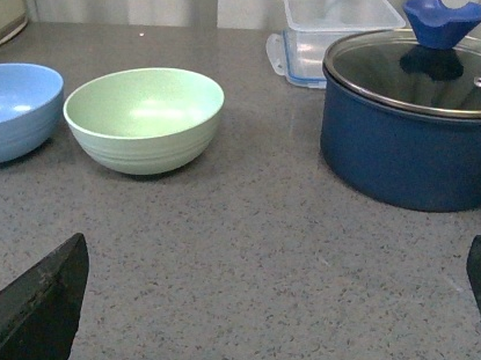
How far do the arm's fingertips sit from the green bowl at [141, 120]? Around 357 mm to the green bowl.
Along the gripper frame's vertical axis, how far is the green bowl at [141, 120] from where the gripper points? You'd move 133 mm down.
